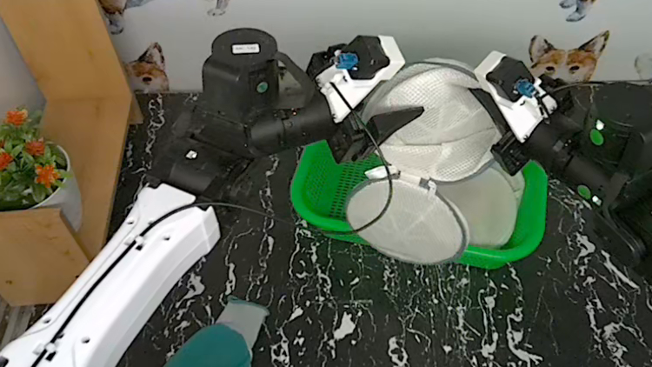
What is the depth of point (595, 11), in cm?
116.2
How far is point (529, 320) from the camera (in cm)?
94.2
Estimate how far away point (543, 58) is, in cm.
124.4
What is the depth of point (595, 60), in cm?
125.6
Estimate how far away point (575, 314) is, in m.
0.951
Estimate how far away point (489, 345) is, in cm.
91.7
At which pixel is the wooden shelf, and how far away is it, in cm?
(69, 49), 105.0 cm
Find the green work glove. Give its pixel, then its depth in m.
(208, 359), 0.911 m
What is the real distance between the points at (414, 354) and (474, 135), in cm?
34.9
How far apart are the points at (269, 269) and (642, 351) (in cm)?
55.1
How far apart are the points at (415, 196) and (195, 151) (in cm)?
28.9
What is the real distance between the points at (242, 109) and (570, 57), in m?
0.865
